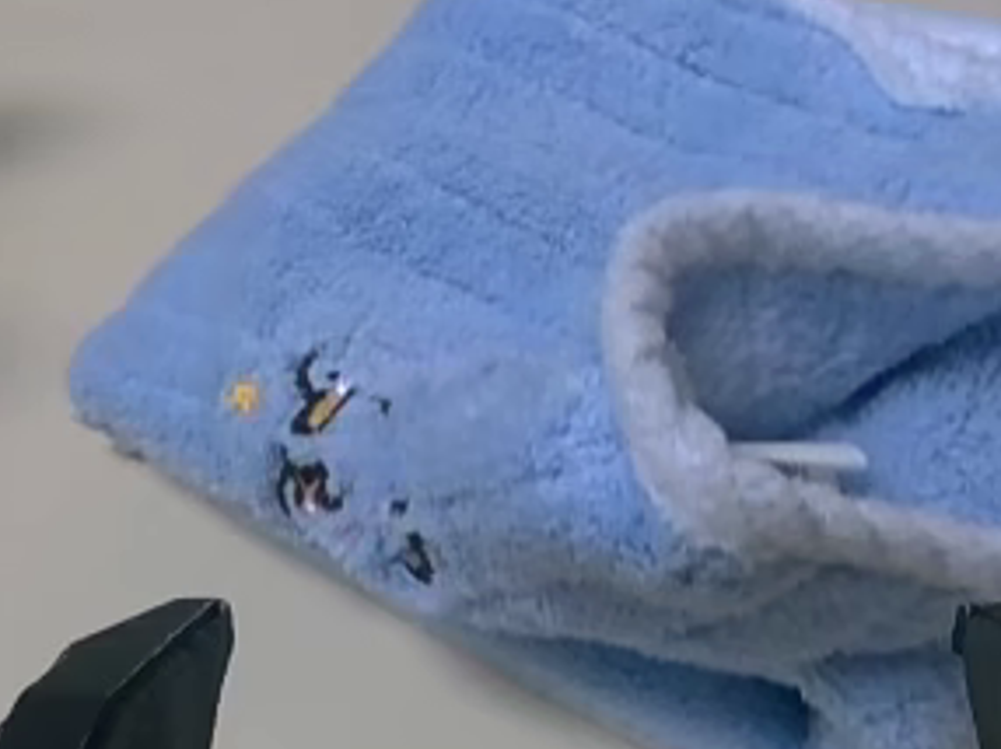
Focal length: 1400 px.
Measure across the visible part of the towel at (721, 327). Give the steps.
Real span ≈ 11.4 cm
Opposite edges: (515, 678), (908, 12)
Apparent span = √((908 - 515)² + (678 - 12)²) = 773 px
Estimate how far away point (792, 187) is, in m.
0.193
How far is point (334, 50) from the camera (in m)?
0.318
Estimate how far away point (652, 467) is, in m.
0.143
